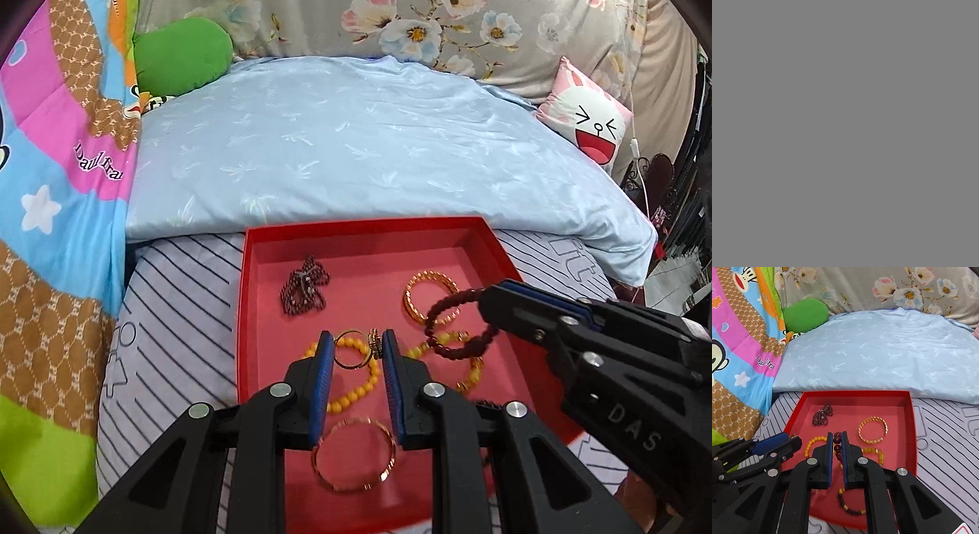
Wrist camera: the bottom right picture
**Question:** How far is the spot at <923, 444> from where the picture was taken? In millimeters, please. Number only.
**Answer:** 197

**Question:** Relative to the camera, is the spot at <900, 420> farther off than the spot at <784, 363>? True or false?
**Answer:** false

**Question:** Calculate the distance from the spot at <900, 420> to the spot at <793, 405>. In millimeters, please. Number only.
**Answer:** 285

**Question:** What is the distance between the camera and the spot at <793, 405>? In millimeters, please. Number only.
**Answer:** 349

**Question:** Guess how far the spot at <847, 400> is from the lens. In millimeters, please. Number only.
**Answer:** 288

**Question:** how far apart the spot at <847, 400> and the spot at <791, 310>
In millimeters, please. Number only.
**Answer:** 848

